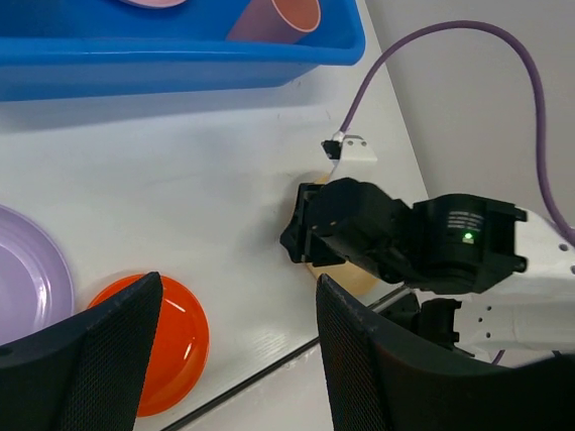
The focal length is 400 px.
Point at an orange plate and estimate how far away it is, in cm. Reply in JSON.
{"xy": [182, 343], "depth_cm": 46.0}
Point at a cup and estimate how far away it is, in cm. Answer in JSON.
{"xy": [279, 15], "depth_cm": 47.8}
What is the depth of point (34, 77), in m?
0.359
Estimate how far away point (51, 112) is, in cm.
43.1
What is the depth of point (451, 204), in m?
0.339
